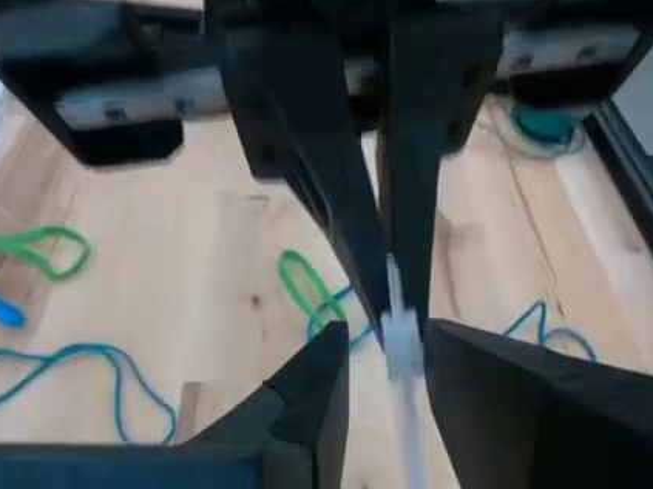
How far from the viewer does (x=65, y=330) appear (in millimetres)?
302

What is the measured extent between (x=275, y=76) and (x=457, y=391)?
85mm

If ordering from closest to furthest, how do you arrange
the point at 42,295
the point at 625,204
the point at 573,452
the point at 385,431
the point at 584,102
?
the point at 573,452 < the point at 584,102 < the point at 385,431 < the point at 42,295 < the point at 625,204

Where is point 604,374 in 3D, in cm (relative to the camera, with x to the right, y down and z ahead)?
(3.5, 1.6, 6.1)

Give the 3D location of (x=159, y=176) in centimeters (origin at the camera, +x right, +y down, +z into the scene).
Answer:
(-12.9, -5.3, 39.3)

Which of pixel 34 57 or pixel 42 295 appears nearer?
pixel 34 57

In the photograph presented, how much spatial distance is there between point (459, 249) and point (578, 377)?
331mm

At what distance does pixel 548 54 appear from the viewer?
15.1 centimetres

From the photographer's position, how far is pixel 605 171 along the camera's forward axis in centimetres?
46.8

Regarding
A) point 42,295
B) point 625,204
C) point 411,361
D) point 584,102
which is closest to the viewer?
point 411,361

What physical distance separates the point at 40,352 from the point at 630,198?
471 mm

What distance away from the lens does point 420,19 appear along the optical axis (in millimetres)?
127

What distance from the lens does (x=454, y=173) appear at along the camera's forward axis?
1.439 feet

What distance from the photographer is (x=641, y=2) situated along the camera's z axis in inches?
5.39

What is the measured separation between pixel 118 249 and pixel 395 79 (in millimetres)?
276

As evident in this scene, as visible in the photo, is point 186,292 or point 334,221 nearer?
point 334,221

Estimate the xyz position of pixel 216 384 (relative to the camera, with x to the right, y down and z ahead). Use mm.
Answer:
(-64, 82, 292)

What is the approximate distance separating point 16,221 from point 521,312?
0.36 metres

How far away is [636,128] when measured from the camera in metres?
1.84

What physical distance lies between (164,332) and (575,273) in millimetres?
303

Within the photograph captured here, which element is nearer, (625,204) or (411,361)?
(411,361)

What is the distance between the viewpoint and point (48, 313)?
0.31 metres

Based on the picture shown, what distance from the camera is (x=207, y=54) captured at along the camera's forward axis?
14.5 cm
